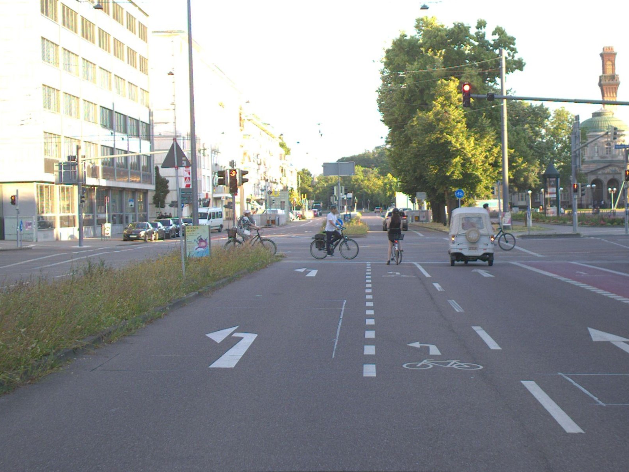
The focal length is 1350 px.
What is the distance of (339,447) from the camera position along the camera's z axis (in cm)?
889

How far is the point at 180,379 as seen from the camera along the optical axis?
40.8 feet

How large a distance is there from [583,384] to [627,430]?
2607 millimetres

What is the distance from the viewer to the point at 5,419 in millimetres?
10117

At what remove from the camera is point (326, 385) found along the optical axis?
12039mm

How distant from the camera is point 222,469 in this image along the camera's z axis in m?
8.21

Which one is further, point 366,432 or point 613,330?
point 613,330

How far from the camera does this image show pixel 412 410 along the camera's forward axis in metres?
10.6

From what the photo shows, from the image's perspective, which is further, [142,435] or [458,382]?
[458,382]

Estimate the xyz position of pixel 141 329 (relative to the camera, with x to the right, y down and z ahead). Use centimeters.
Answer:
(-222, 119, 1731)

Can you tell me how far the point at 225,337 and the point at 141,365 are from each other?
121 inches

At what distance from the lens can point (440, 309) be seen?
847 inches

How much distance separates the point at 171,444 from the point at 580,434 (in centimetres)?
285

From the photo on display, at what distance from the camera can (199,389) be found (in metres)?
11.8

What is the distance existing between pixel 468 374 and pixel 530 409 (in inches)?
95.6

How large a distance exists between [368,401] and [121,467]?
328 cm

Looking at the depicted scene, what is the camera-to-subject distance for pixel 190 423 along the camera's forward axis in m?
9.92

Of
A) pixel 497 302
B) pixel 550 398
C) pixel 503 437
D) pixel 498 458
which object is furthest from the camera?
pixel 497 302

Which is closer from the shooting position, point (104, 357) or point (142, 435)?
point (142, 435)

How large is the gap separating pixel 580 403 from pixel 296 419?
2.45 meters

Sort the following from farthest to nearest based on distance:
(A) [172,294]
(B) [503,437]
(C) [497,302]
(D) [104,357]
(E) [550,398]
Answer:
(C) [497,302] → (A) [172,294] → (D) [104,357] → (E) [550,398] → (B) [503,437]

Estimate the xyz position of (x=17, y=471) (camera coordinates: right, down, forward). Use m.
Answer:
(-1.77, 1.40, 8.08)

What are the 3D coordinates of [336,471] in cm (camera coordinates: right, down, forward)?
(13, 140, 808)
